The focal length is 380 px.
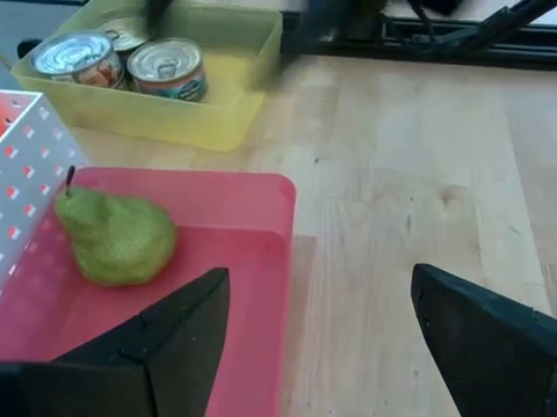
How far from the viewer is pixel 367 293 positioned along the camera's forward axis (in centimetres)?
29.8

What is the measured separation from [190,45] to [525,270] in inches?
16.33

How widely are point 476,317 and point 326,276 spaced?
238mm

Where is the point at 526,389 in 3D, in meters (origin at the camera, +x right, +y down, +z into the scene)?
(0.041, 0.030, 0.061)

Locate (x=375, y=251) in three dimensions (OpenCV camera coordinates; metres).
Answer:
(0.083, 0.037, 0.320)

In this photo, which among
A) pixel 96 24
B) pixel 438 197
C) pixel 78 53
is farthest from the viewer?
pixel 96 24

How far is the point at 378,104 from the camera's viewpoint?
0.435 meters

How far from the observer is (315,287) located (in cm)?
30.4

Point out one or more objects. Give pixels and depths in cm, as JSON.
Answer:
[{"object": "pear", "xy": [117, 236], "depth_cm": 27.0}]

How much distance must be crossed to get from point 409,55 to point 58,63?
16.10 inches

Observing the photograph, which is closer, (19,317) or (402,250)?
(19,317)

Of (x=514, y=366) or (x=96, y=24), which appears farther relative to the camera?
(x=96, y=24)

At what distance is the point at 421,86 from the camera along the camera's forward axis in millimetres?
450

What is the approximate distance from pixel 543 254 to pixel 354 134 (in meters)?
0.208

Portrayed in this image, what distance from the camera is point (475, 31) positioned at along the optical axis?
0.448m

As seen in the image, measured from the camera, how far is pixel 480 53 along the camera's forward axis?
1.499 ft

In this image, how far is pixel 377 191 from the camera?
1.176 ft

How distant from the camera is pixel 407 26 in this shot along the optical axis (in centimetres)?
48.9
